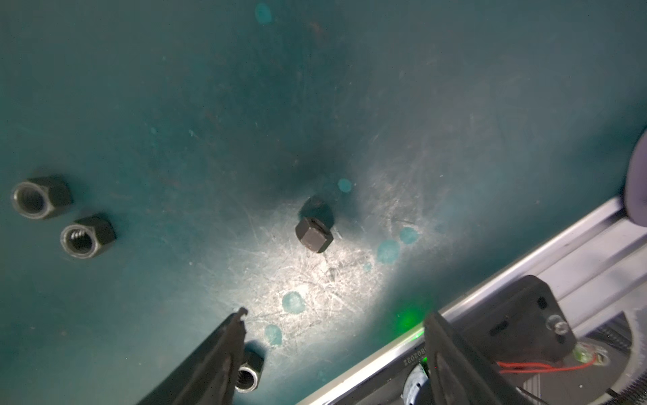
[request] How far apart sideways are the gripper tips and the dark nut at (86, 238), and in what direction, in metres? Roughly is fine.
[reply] 0.15 to the left
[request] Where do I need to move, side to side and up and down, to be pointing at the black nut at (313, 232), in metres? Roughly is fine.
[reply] 0.01 to the left and 0.01 up
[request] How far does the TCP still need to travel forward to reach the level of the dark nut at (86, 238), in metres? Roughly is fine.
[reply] 0.06
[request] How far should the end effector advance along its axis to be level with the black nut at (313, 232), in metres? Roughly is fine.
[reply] 0.05
